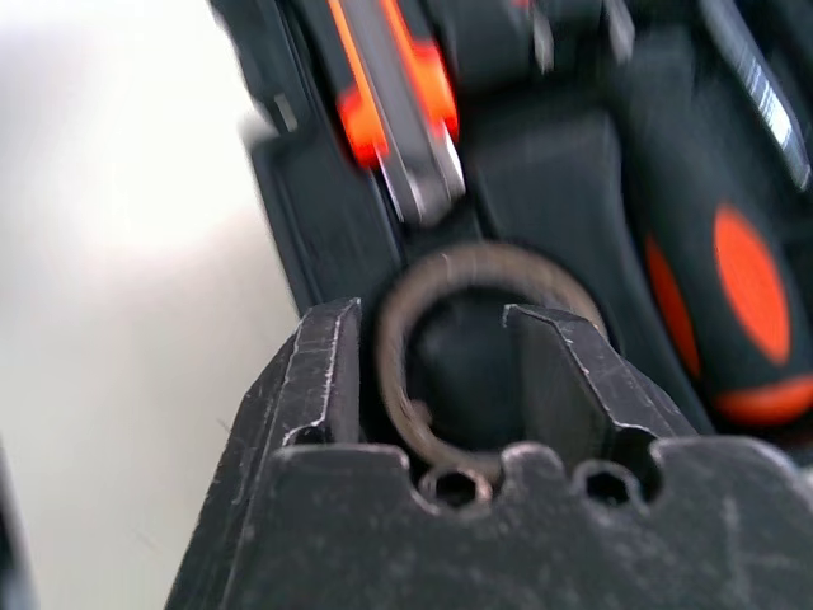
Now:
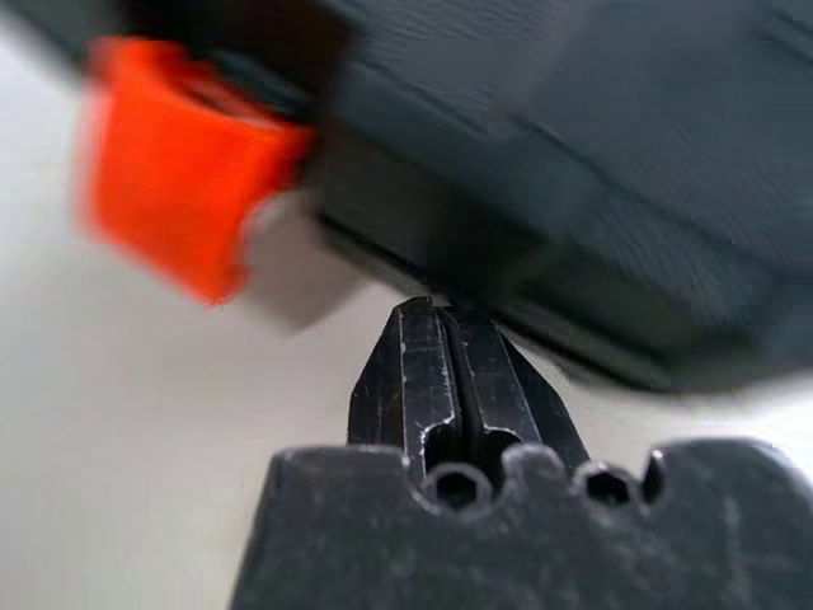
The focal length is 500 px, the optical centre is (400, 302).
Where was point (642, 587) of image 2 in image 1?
on the gripper
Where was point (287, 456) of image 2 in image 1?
on the gripper
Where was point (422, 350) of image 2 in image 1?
on the gripper
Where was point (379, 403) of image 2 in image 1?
on the gripper
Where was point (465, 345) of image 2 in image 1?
on the gripper
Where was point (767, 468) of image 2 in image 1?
on the gripper
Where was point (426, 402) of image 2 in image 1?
on the gripper
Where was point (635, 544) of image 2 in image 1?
on the gripper
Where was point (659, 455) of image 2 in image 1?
on the gripper
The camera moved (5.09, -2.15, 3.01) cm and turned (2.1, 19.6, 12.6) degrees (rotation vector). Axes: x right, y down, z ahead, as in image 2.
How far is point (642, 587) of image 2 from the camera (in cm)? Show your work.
Same point in image 1: it moves with the camera, so can't triangulate
Depth by eye ≈ 4.3 cm
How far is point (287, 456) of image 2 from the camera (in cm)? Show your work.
Same point in image 1: it moves with the camera, so can't triangulate
Depth by eye ≈ 5.3 cm
